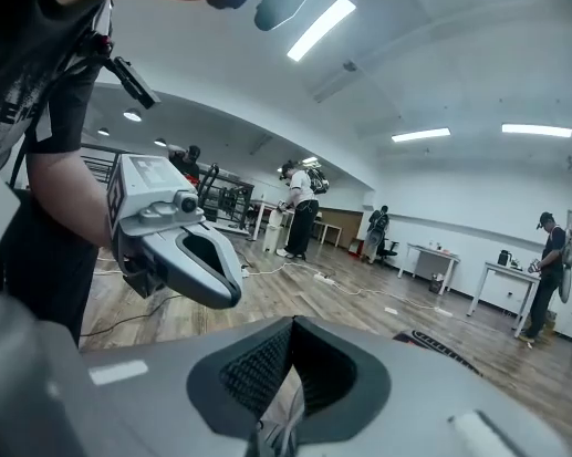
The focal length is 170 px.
1. What's the as-the-crow-flies distance from the point at column 176, row 203 to the point at column 255, row 163, in metres? Tell me briefly.
Straight line: 5.53 m.
2. What's the as-the-crow-flies distance from the point at column 356, row 209 to the point at column 419, row 199, in metres? Tell me briefly.
Straight line: 1.90 m.
3. What's the as-the-crow-flies distance from the point at column 447, row 213 to the point at column 375, row 141, in metres? Tell me briefly.
Straight line: 2.66 m.
